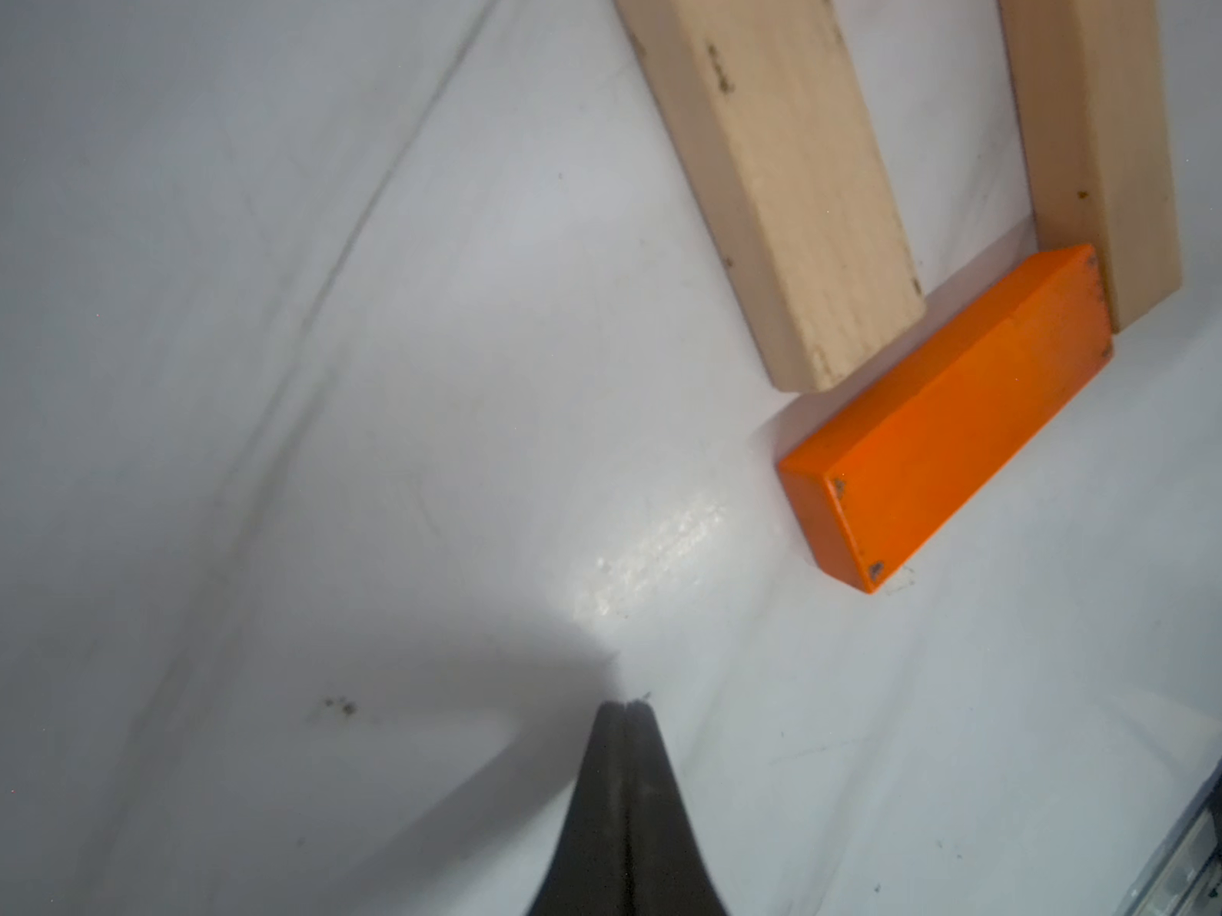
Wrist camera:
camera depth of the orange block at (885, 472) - 10.1 centimeters.
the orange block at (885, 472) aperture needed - 3.0 centimeters.
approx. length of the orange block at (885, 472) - 9.0 centimeters.
